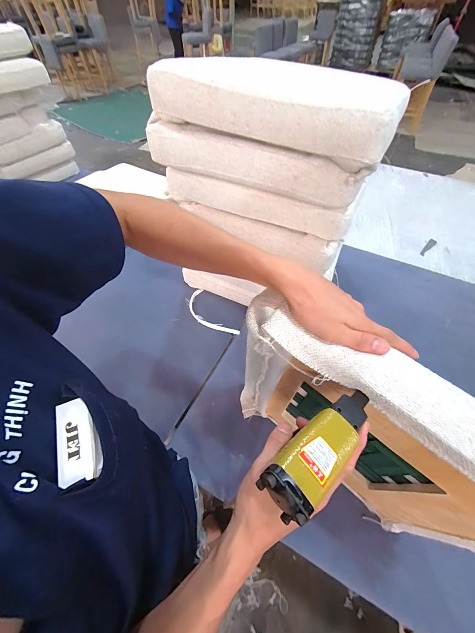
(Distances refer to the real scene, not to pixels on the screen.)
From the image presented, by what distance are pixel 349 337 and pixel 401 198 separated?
64.96 inches

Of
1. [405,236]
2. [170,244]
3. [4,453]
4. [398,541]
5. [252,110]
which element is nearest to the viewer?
[4,453]

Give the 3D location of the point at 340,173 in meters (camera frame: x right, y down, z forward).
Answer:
(0.180, -0.251, 0.444)

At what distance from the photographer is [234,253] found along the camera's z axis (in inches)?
11.30

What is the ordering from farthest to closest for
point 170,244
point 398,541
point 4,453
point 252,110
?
point 398,541
point 252,110
point 170,244
point 4,453

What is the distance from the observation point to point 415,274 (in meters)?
0.958

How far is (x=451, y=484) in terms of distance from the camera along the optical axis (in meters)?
0.290

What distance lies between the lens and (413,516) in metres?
0.427

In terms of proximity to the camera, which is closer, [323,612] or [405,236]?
[323,612]

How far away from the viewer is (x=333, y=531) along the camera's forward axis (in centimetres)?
53.2

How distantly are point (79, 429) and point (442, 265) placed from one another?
4.778ft

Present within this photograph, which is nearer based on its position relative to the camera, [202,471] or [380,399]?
[380,399]

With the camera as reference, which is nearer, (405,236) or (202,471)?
(202,471)

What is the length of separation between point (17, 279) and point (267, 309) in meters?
0.233

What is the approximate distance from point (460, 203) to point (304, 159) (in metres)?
1.563

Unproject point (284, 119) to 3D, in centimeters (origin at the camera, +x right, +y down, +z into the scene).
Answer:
(7.6, -32.1, 41.0)

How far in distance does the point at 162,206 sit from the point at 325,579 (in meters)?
1.413

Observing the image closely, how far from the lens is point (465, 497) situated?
0.945 ft

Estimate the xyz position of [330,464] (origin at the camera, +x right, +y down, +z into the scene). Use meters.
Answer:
(0.077, 0.122, 0.216)

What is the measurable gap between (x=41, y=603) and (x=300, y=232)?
2.032 feet

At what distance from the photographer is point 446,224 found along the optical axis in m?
1.363

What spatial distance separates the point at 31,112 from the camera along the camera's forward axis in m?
1.133

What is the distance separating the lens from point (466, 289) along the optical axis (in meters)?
0.902
